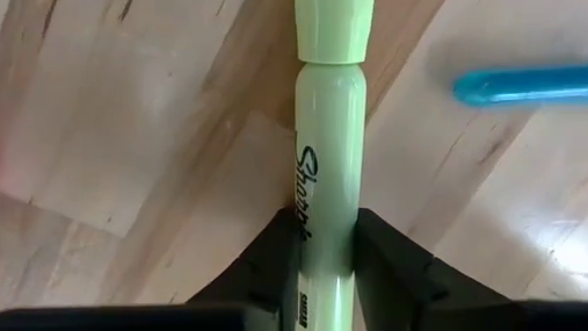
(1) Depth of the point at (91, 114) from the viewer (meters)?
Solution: 0.090 meters
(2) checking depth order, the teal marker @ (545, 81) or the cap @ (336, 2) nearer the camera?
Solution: the cap
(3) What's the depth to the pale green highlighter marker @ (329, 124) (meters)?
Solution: 0.084 meters
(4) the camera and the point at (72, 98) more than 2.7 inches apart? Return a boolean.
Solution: true
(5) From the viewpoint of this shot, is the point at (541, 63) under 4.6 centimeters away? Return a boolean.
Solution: false
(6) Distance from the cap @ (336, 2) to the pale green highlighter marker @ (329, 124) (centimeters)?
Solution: 2.6 centimeters
